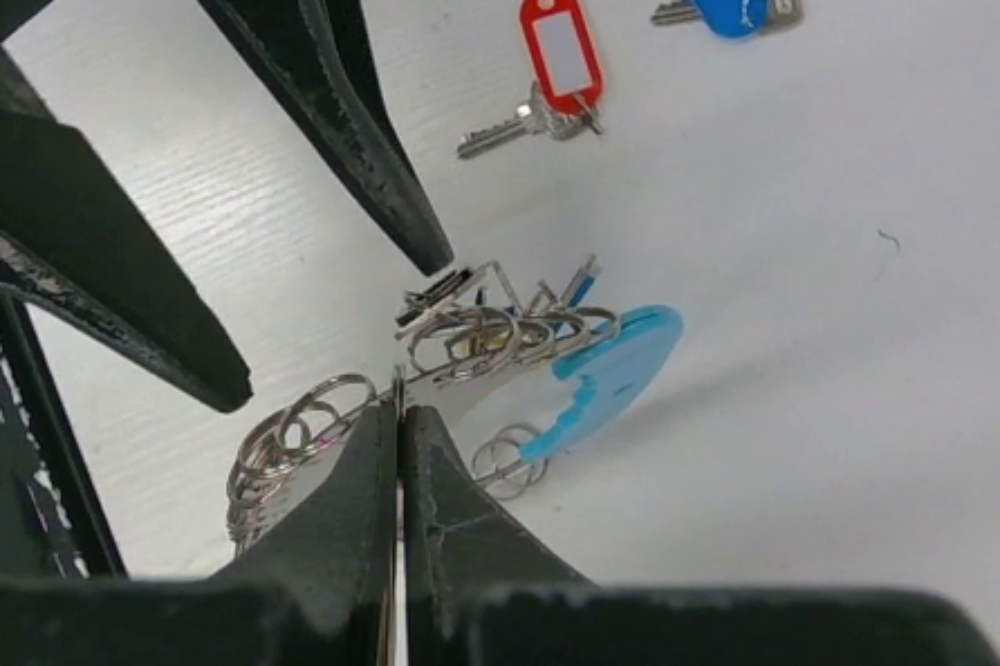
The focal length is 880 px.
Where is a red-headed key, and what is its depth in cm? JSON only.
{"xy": [552, 19], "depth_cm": 31.7}
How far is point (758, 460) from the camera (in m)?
0.311
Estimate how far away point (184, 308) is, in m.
0.136
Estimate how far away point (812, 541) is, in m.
0.309
